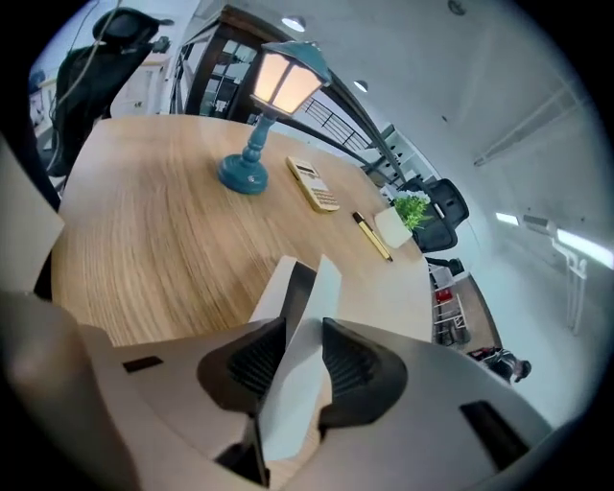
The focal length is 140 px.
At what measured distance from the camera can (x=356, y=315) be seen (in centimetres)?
18.8

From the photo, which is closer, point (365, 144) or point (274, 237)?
point (274, 237)

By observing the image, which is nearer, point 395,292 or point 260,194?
point 260,194

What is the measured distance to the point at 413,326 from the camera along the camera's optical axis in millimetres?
275

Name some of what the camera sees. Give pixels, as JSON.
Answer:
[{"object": "glasses case", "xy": [292, 403]}]

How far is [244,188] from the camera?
6.76 inches

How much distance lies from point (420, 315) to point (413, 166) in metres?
7.116

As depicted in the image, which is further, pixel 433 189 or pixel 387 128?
pixel 387 128

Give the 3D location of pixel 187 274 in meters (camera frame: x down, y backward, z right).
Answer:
(0.023, -0.100, -0.098)

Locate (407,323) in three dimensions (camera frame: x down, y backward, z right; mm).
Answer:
(172, -264, 232)

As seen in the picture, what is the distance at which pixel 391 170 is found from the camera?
5498 mm

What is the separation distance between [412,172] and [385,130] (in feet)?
6.805

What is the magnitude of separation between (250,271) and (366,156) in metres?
4.924

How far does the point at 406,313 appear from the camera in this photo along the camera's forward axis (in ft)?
0.932

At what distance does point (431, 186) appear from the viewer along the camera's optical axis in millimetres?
694

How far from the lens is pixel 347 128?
15.637 ft

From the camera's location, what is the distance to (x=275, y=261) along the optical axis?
0.160 m

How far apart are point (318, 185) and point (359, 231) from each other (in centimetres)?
14.5
